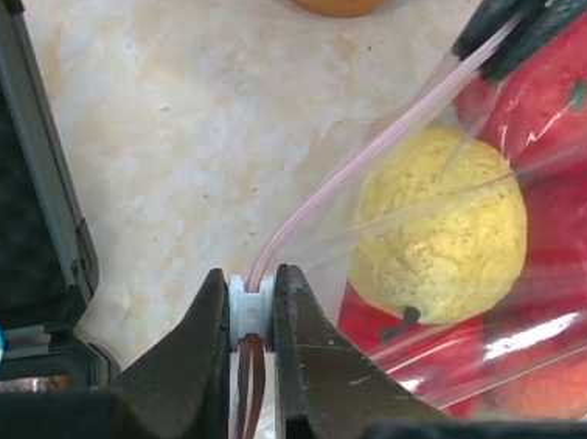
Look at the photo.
The yellow fruit at (441, 250) is roughly 6.1cm across.
